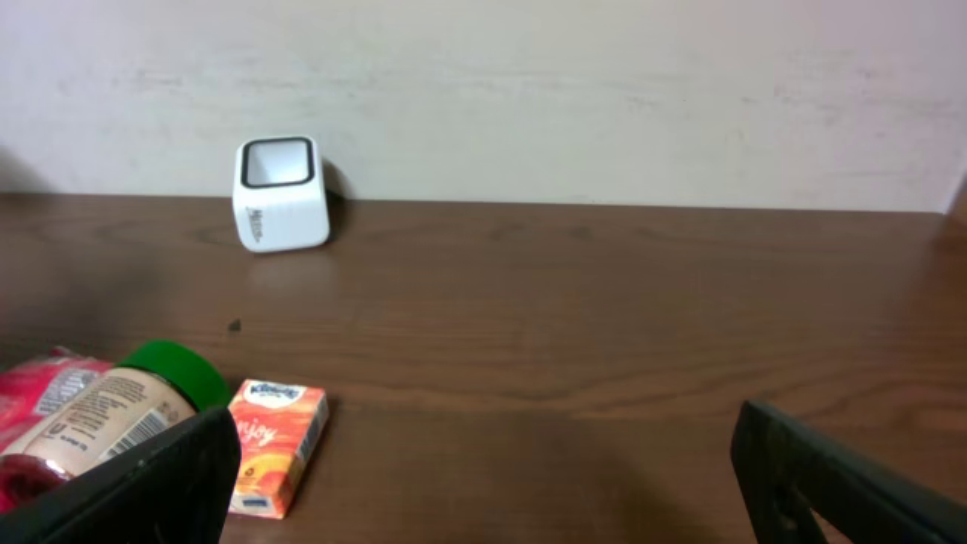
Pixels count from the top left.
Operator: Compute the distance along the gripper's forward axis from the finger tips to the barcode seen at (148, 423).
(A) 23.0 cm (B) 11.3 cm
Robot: (B) 11.3 cm
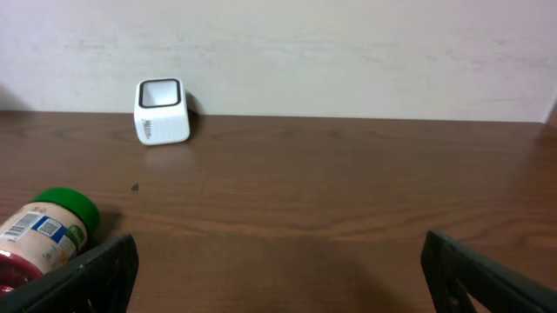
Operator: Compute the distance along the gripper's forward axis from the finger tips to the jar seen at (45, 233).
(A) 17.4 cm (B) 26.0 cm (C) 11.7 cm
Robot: (C) 11.7 cm
